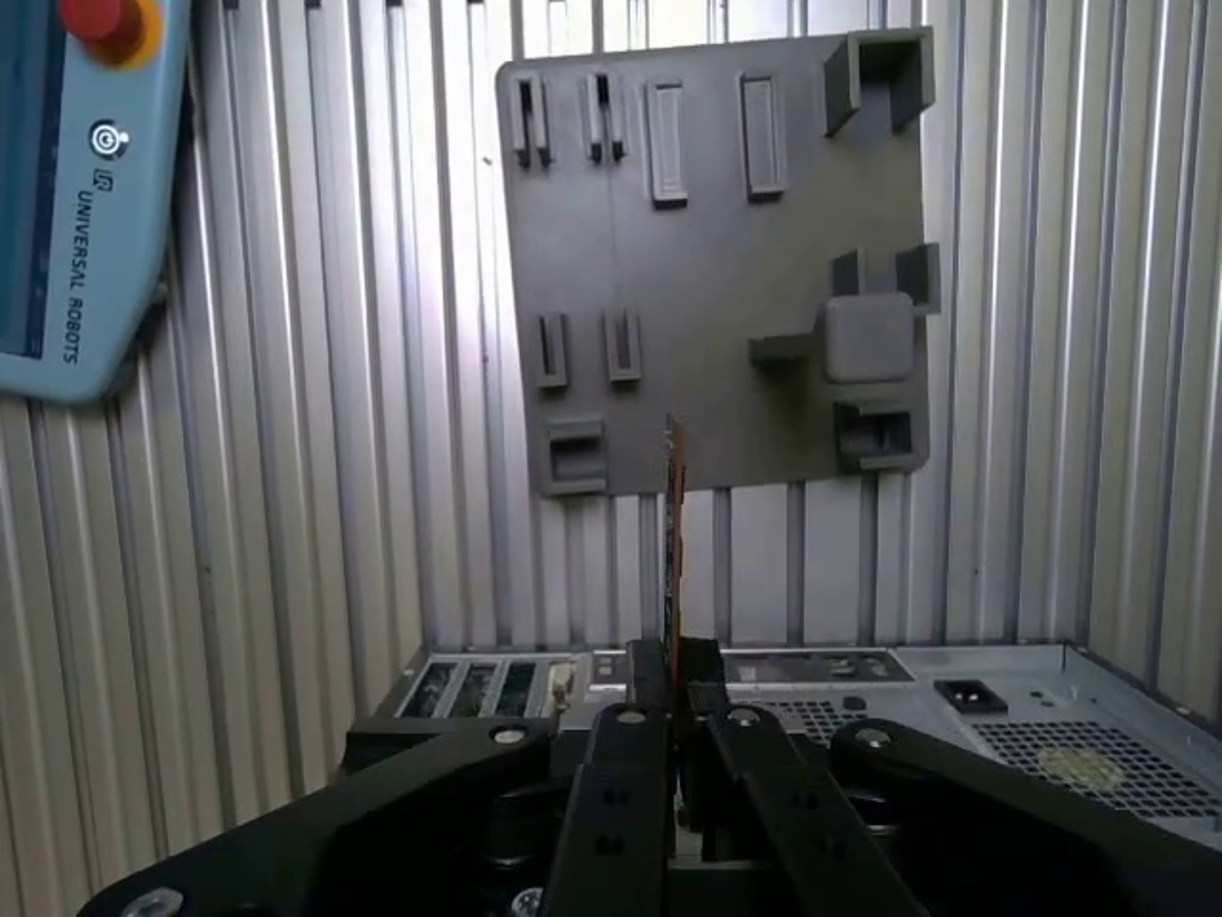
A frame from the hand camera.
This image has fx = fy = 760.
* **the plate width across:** 0.20 m.
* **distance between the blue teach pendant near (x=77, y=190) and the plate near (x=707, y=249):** 0.29 m.
